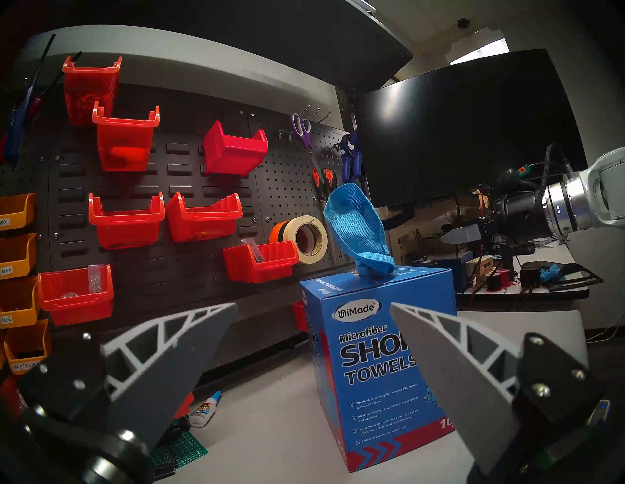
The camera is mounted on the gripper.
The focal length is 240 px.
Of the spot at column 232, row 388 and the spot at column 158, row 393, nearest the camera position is the spot at column 158, row 393.
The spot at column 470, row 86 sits 545 mm from the camera.
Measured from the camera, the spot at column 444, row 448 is 260 mm away.
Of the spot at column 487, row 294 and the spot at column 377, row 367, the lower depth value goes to the spot at column 377, row 367.
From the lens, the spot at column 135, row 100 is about 447 mm away.
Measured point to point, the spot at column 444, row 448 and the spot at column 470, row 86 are 791 mm apart.
